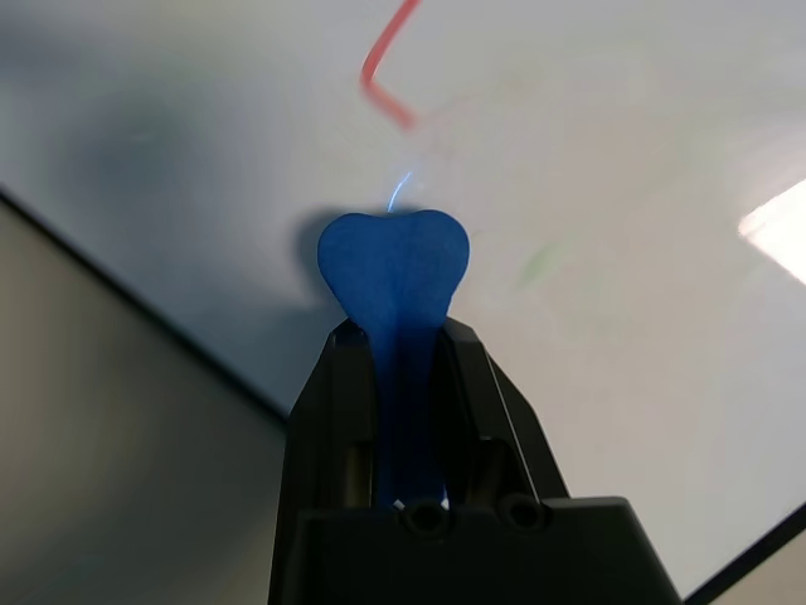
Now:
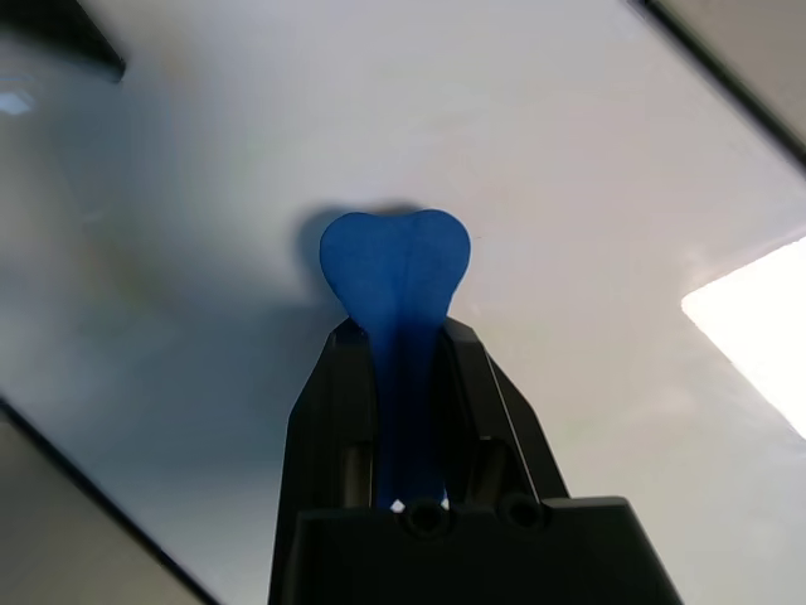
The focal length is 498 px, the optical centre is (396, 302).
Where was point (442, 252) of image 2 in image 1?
moved
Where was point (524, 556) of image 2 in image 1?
on the gripper
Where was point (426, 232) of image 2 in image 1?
moved
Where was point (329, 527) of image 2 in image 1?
on the gripper
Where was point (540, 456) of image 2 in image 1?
on the gripper
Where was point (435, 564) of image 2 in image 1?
on the gripper
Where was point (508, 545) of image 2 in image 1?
on the gripper
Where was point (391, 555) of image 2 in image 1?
on the gripper
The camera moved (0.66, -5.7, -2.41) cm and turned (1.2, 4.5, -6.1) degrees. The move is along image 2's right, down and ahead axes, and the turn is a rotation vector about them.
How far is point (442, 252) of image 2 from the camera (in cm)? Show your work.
Match in image 1: it moved, so can't triangulate
Estimated depth ≈ 12.5 cm
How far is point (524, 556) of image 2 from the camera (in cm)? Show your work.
Match in image 1: it moves with the camera, so can't triangulate
Estimated depth ≈ 6.2 cm
